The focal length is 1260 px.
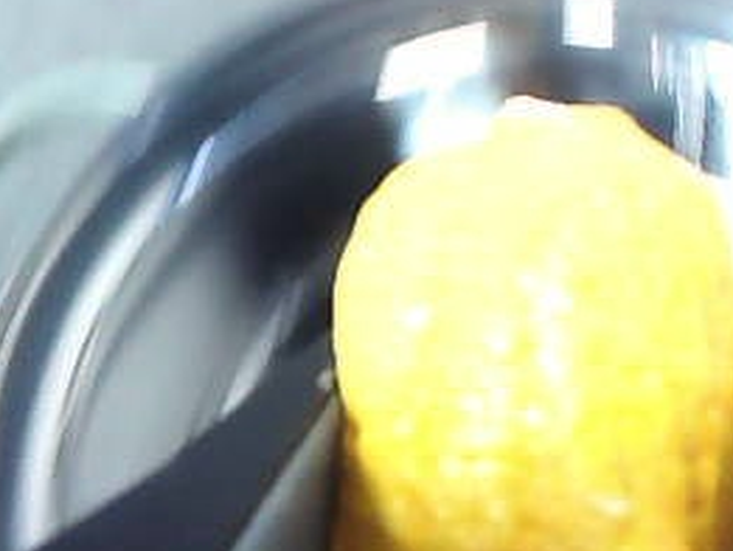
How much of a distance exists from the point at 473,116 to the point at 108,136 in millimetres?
85

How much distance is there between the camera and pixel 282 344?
13.33 inches

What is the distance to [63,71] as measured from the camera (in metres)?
0.470

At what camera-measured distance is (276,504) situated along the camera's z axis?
102 millimetres

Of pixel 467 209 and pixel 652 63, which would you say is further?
pixel 652 63

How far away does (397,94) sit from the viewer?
0.302 metres

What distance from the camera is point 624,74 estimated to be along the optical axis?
29.7 cm

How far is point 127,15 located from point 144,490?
0.399 meters

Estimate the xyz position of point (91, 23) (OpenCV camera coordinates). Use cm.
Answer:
(-10.0, -9.3, 47.7)

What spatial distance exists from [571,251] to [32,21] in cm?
41.2

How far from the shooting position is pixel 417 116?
30.7 centimetres

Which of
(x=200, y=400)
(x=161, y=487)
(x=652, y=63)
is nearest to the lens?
(x=161, y=487)

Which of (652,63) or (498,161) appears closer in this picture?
(498,161)

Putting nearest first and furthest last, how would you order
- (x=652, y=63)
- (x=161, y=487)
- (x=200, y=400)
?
(x=161, y=487)
(x=652, y=63)
(x=200, y=400)

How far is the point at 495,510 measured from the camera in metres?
0.101

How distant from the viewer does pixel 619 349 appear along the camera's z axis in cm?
10.2

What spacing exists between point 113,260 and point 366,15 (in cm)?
7.7

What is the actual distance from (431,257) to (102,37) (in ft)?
1.264

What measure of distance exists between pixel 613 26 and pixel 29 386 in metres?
0.148

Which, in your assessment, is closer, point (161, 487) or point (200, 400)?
point (161, 487)

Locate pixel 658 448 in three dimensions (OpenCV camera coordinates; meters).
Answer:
(0.023, 0.014, 0.102)

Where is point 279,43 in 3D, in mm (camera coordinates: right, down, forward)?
(-20, -53, 290)

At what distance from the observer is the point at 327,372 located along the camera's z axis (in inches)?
4.71
